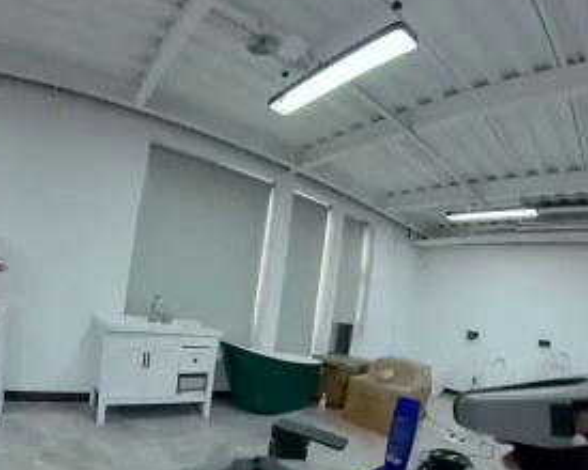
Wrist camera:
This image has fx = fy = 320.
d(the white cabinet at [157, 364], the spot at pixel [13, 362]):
114 centimetres.
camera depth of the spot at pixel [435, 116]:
251 centimetres.
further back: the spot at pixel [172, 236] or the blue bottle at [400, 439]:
The spot at pixel [172, 236].
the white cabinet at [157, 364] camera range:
214 centimetres.
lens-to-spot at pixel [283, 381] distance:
270 centimetres.
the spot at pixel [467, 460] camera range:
173 centimetres.
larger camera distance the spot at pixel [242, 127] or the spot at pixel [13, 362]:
The spot at pixel [242, 127].
